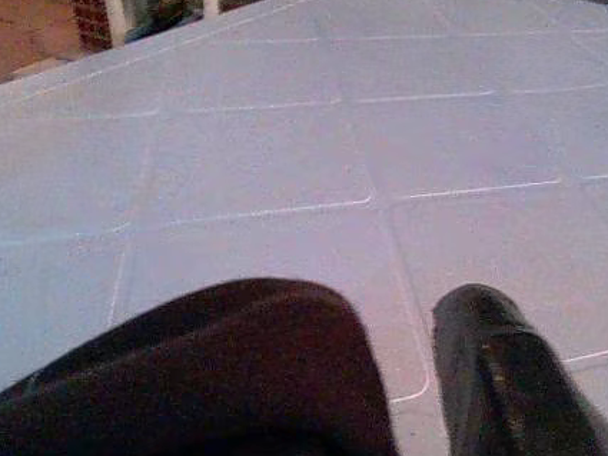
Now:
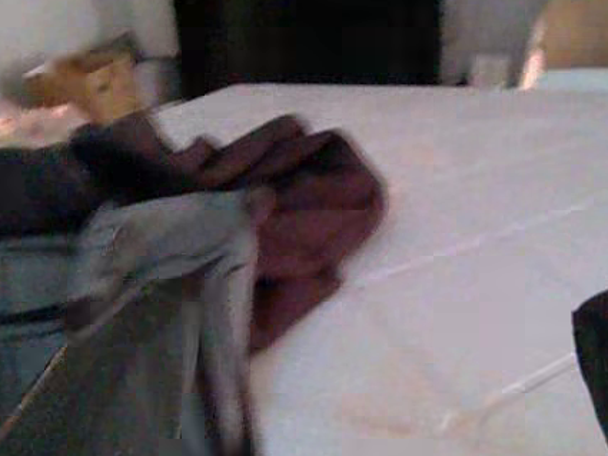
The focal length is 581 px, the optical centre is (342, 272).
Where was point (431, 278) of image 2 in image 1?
out of view
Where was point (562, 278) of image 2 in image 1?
out of view
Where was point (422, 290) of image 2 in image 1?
out of view
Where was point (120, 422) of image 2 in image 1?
on the gripper
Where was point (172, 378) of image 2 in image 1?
on the gripper
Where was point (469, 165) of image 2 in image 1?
out of view
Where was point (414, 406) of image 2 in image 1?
out of view
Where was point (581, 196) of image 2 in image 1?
out of view
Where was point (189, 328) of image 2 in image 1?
on the gripper
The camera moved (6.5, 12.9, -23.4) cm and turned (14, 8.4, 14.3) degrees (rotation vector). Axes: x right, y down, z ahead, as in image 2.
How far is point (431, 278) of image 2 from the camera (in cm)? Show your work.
Match in image 1: out of view, so can't triangulate
Estimated depth ≈ 29.2 cm
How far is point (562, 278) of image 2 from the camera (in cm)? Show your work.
Match in image 1: out of view, so can't triangulate
Estimated depth ≈ 29.6 cm
